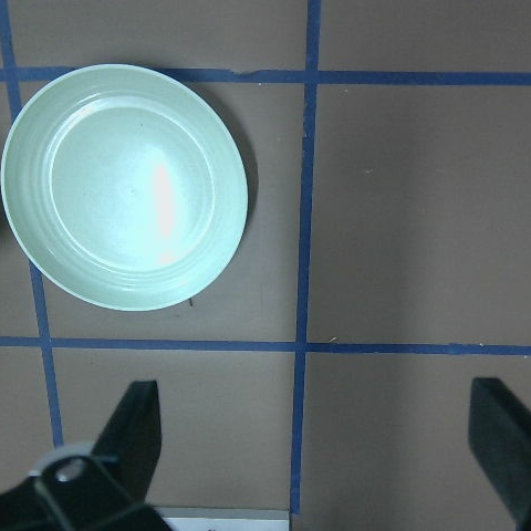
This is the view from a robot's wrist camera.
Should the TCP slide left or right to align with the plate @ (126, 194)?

left

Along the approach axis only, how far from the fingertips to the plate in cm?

28.1 cm

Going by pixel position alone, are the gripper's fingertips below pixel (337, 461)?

no

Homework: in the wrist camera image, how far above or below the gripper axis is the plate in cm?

up: 3.9 cm

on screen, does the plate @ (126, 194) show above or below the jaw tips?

above

